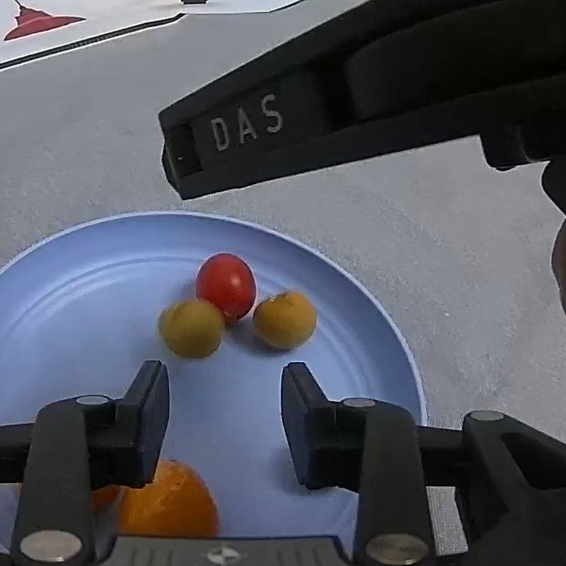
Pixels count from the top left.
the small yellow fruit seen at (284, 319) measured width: 28 mm
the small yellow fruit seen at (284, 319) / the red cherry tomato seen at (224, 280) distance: 33 mm
